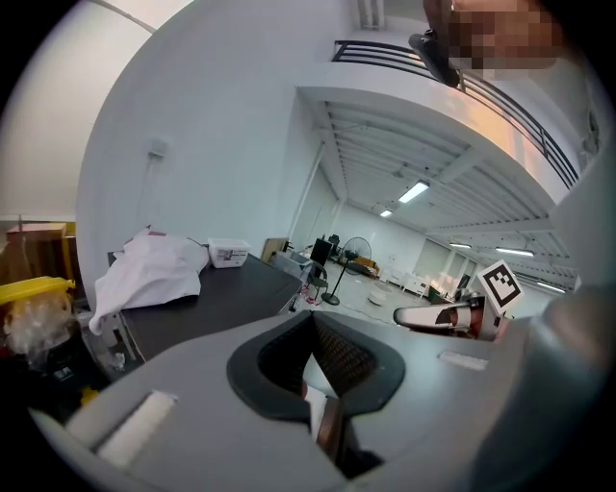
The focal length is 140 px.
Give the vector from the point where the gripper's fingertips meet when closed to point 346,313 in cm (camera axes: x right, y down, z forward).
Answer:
(63.7, 129.6, 235.8)

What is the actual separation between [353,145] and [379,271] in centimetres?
425.7

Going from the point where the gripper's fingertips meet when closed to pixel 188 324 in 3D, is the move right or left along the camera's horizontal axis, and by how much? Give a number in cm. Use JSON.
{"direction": "left", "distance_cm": 26.0}

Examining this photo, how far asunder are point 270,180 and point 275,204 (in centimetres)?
32.4

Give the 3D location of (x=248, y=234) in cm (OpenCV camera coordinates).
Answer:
(-64.3, -6.3, 142.7)

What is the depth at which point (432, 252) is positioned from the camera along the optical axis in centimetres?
447.8

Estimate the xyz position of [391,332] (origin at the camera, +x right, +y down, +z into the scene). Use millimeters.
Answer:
(42, 48, 63)

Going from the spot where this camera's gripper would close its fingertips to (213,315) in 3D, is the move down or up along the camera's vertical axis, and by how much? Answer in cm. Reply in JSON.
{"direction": "down", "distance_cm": 12.0}

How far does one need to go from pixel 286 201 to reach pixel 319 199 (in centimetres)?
188.3

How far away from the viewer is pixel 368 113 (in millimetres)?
1344

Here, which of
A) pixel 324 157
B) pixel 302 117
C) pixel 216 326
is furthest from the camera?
pixel 324 157

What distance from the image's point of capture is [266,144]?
112.4 centimetres

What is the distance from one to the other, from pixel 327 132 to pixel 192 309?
8.344ft

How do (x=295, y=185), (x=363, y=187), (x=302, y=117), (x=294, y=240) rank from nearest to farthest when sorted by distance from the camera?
(x=302, y=117), (x=295, y=185), (x=294, y=240), (x=363, y=187)

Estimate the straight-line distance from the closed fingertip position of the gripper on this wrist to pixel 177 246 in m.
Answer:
0.429

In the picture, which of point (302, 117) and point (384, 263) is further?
point (384, 263)

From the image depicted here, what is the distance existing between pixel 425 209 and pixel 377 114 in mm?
3086

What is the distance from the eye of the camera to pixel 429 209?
3115mm

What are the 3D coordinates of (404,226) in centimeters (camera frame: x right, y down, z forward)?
(335.1, -52.6, 464.9)

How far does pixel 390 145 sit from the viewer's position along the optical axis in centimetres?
175.7

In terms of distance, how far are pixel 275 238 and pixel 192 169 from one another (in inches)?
52.91

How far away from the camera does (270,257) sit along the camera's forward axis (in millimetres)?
1983

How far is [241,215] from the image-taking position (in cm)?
122.3

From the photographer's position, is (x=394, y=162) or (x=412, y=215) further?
(x=412, y=215)

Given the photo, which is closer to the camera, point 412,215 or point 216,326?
point 216,326

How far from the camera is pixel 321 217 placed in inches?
172.25

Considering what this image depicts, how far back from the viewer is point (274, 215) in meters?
1.743
